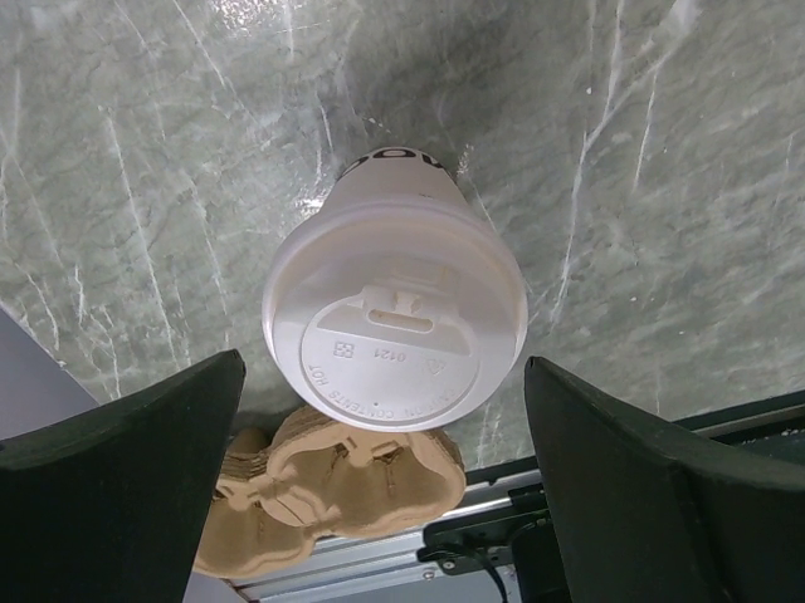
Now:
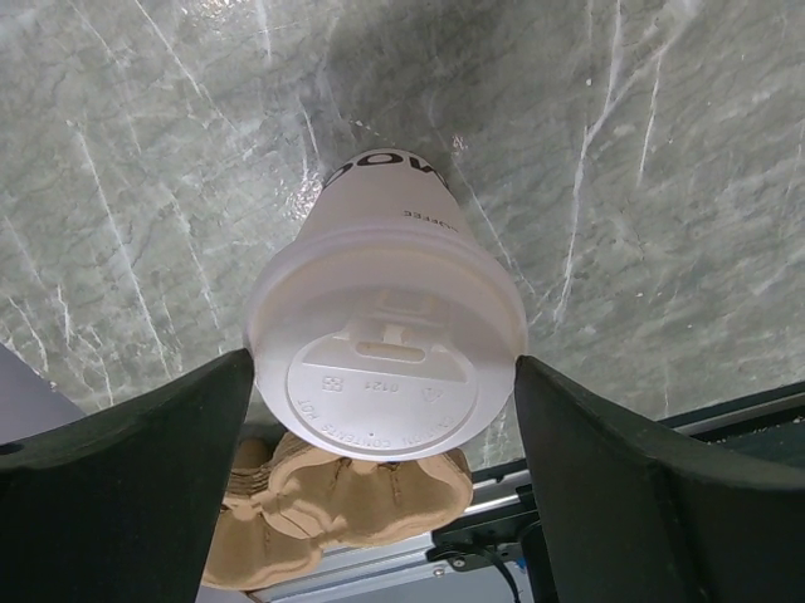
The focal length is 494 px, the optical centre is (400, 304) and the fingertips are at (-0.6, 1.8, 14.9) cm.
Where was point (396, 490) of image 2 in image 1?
[391, 483]
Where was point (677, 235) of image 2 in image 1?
[670, 242]
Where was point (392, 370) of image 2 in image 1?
[400, 339]
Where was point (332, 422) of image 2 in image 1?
[340, 389]
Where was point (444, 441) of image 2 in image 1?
[444, 414]
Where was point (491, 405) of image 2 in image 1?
[491, 378]
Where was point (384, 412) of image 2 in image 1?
[390, 382]
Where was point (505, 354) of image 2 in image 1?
[507, 326]
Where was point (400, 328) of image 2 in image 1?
[411, 297]
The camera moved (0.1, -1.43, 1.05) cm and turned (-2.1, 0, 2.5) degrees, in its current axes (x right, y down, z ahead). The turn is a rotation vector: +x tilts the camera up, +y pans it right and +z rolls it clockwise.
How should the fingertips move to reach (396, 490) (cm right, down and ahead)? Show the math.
Same point in image 1: (391, 483)
Lens distortion: small
Corrected for the turn = (391, 483) rotated by (2.1, 0, -2.5) degrees = (398, 463)
Parallax in y = 463 - 490 = -27 px
Pixels from centre = 463 - 304 = 159 px
Depth = (focal length × move down - pixels from centre × move ahead) / parallax = (494 × (-1.43) - 159 × 1.05) / (-27) = (-706.42 - 166.95) / (-27) = -873.37 / (-27) = 32.3 cm
Right of the camera = (x - centre x) × depth / focal length = (396 - 400) × 32.3 / 494 = -0.3 cm
Down from the camera = (y - centre y) × depth / focal length = (490 - 304) × 32.3 / 494 = 12.2 cm
Offset = (right, down, depth) - fingertips = (-0.3, 12.2, 32.3) - (-0.6, 1.8, 14.9) = (0.3, 10.4, 17.4) cm
Between the fingers? no
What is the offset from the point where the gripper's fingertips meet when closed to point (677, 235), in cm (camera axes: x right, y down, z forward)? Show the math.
Same point in image 1: (670, 242)
Lens distortion: small
Corrected for the turn = (670, 242) rotated by (2.1, 0, -2.5) degrees = (668, 212)
Parallax in y = 212 - 235 = -23 px
Pixels from centre = 212 - 304 = -92 px
Depth = (focal length × move down - pixels from centre × move ahead) / parallax = (494 × (-1.43) - (-92) × 1.05) / (-23) = (-706.42 - (-96.6)) / (-23) = -609.82 / (-23) = 26.5 cm
Right of the camera ≈ 15.0 cm
Down from the camera ≈ -3.8 cm
Offset = (right, down, depth) - fingertips = (15.0, -3.8, 26.5) - (-0.6, 1.8, 14.9) = (15.6, -5.6, 11.6) cm
Between the fingers? no
